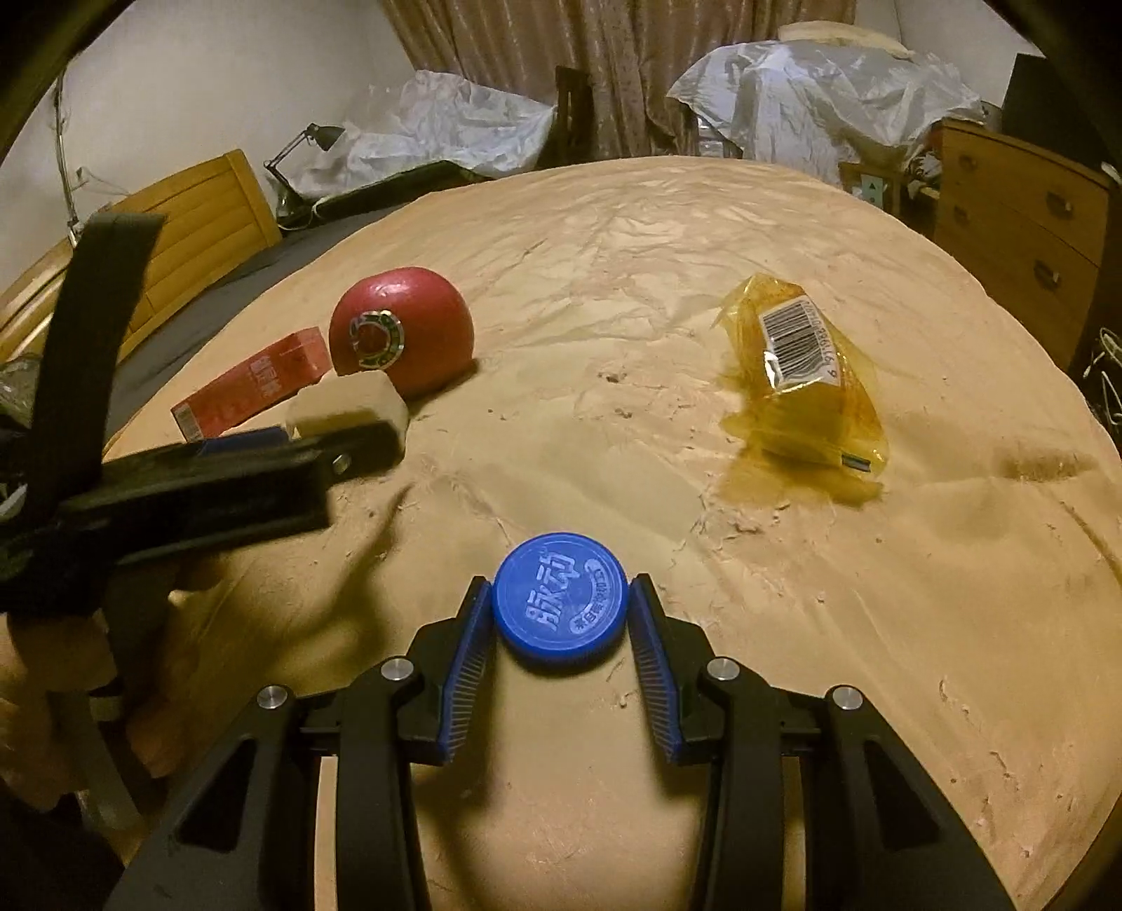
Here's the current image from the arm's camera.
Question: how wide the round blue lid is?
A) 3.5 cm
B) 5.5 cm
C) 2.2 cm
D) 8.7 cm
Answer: A)

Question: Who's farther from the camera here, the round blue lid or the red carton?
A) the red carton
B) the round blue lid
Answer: A)

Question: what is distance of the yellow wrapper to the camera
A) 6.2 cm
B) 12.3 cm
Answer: B)

